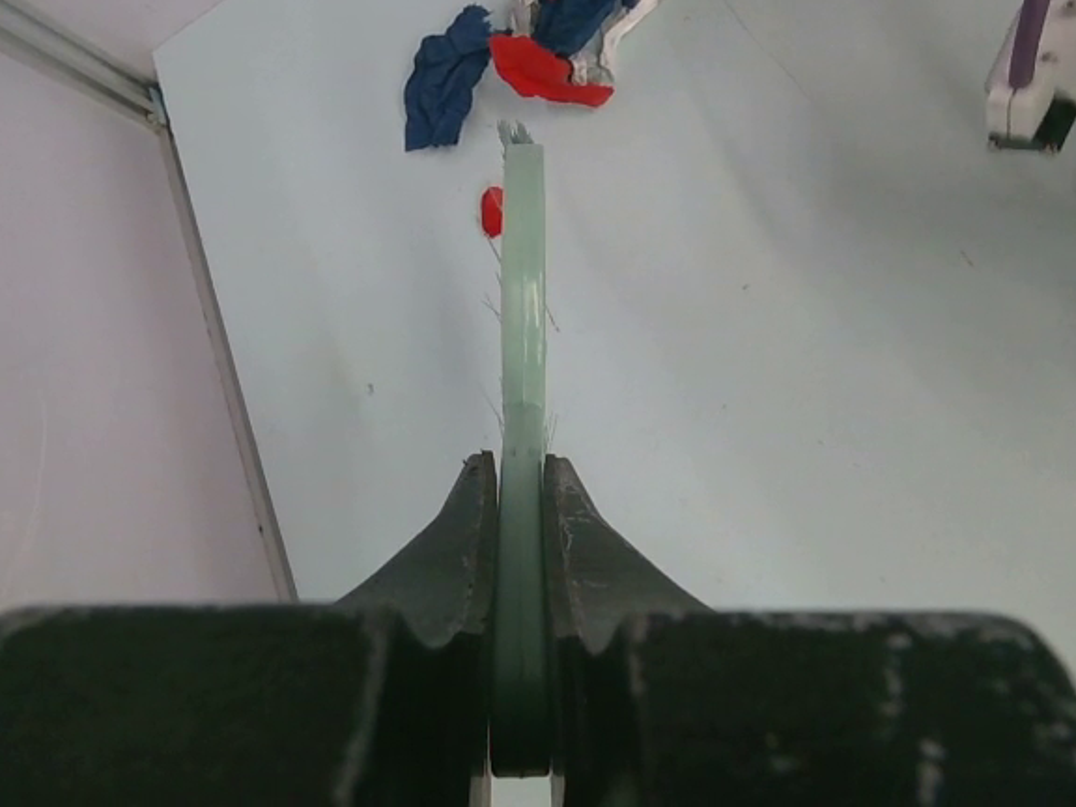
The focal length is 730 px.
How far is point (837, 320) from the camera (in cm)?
41.5
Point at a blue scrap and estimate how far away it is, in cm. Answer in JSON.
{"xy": [454, 58], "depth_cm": 50.6}
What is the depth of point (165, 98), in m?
0.622
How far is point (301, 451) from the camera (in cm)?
52.7
